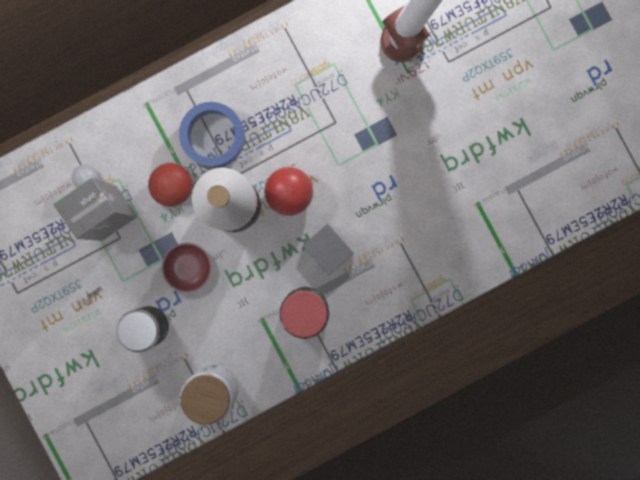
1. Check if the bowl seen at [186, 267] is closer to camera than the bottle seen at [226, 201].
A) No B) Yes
A) No
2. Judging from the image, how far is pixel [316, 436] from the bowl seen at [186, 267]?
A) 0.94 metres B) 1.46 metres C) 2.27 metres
A) 0.94 metres
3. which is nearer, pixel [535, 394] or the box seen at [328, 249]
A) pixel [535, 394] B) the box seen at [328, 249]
B) the box seen at [328, 249]
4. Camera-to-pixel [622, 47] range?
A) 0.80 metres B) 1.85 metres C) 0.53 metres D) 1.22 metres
B) 1.85 metres
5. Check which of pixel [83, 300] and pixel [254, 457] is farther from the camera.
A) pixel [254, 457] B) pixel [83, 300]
A) pixel [254, 457]
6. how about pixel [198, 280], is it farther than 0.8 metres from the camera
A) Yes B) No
A) Yes
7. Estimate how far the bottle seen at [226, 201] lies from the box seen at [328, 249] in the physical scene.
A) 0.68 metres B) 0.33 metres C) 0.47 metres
B) 0.33 metres
